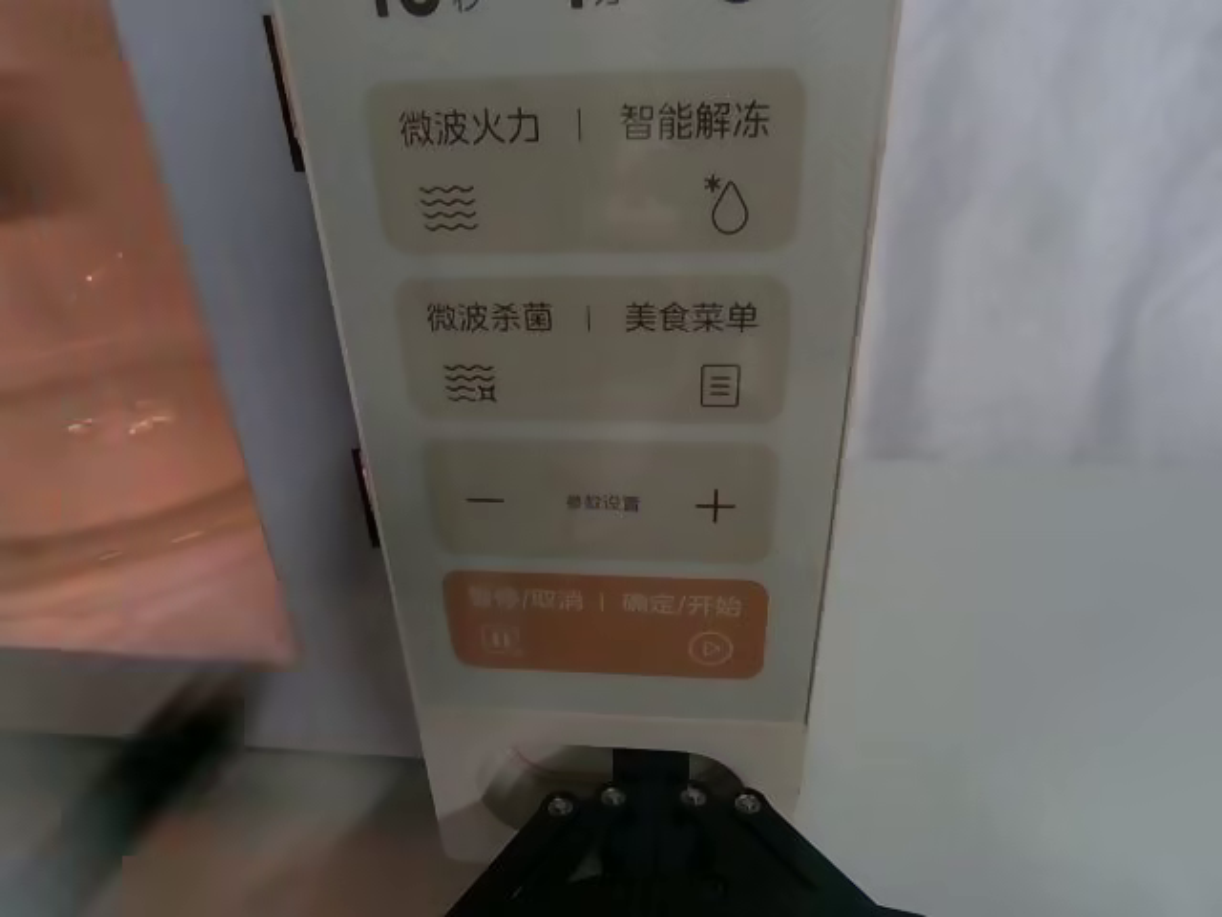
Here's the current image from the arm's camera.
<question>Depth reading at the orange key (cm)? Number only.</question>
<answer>13.7</answer>
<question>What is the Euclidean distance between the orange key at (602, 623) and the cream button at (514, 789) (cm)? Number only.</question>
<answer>5.2</answer>
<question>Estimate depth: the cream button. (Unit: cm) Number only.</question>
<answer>16.1</answer>
